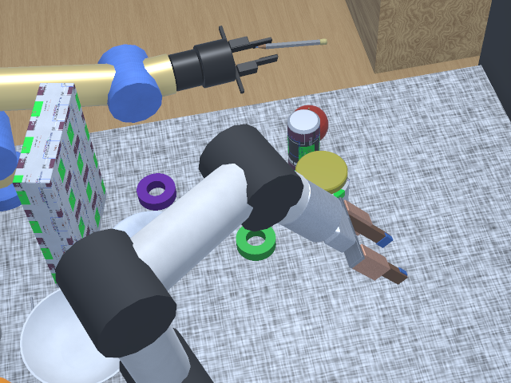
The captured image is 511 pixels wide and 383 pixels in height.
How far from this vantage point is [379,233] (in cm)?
124.2

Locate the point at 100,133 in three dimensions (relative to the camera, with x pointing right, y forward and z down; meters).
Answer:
(-0.281, 1.579, -0.105)

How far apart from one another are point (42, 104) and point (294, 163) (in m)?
0.426

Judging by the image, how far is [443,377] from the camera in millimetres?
1257

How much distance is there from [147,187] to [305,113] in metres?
0.298

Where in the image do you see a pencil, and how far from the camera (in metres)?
[293, 44], 1.466 metres

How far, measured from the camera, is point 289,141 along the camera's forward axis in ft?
4.659

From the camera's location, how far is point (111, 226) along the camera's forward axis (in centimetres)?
145.0

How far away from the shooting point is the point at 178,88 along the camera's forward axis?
141.8 cm

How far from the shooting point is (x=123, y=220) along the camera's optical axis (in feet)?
4.699

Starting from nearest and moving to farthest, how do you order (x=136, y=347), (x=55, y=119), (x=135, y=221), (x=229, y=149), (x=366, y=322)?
(x=136, y=347)
(x=229, y=149)
(x=55, y=119)
(x=366, y=322)
(x=135, y=221)

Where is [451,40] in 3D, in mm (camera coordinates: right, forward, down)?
(597, 2652, -461)

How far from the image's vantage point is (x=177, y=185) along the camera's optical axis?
1497mm

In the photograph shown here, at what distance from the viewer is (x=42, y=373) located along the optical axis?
1260mm

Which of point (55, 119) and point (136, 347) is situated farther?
point (55, 119)

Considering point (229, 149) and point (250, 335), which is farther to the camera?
point (250, 335)

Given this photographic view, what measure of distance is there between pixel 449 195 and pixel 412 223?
0.088 meters

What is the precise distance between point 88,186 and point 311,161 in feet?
1.158
